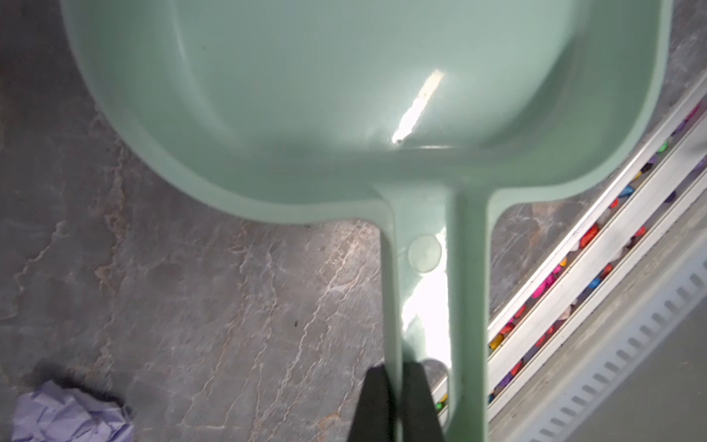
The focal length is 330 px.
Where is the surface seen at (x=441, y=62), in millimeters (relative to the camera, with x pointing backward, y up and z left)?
(-102, 48, -29)

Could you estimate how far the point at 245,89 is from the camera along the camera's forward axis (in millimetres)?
97

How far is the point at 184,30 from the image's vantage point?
9.1cm

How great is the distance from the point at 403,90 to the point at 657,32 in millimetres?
72

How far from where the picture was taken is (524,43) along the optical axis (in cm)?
10.2

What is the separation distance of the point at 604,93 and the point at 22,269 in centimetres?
21.7

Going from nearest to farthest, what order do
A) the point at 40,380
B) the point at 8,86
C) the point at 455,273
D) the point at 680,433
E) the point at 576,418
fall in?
1. the point at 455,273
2. the point at 8,86
3. the point at 40,380
4. the point at 576,418
5. the point at 680,433

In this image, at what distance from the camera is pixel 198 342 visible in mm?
168

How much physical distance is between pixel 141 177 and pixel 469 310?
0.125 metres

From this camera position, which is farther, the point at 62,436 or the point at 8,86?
the point at 62,436

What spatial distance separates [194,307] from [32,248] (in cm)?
6.0

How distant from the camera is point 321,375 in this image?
0.188 meters

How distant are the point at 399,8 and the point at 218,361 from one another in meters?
0.167

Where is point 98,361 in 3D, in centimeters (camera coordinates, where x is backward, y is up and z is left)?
(-16.6, -5.8, 11.3)

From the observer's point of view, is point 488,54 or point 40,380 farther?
point 40,380

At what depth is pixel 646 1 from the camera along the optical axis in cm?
8.3

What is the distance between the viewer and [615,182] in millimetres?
161

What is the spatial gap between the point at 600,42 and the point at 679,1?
76 mm

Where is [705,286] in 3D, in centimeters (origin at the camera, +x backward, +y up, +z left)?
(-20.1, -4.1, -23.5)

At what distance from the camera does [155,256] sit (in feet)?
0.483

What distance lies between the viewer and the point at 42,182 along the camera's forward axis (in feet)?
0.426

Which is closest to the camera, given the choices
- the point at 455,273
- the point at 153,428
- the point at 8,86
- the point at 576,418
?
the point at 455,273

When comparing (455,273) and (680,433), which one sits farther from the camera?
(680,433)
